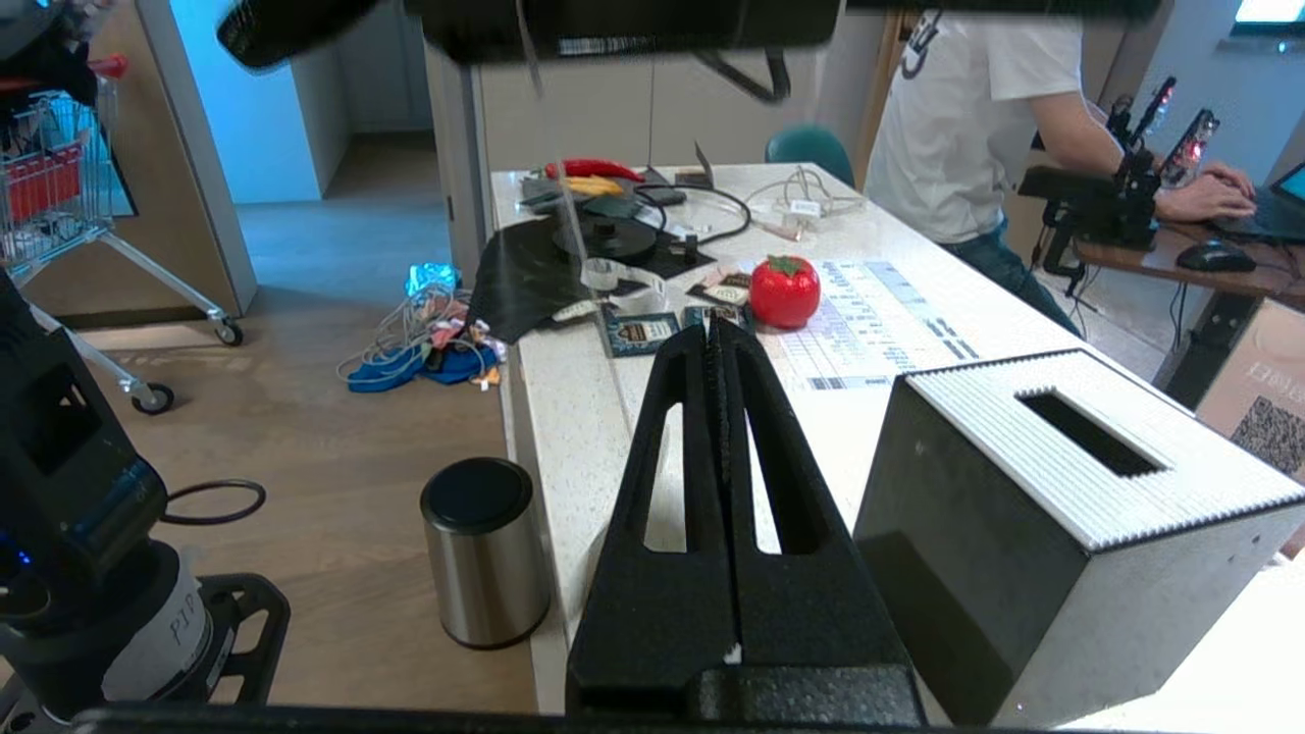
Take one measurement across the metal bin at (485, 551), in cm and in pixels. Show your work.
Actual size ≈ 38.2 cm
Endpoints: (469, 458), (503, 646)
Size in pixels = √((503 − 469)² + (646 − 458)²) = 191 px
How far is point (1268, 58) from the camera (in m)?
3.00
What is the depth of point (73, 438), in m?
0.32
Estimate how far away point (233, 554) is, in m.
1.48
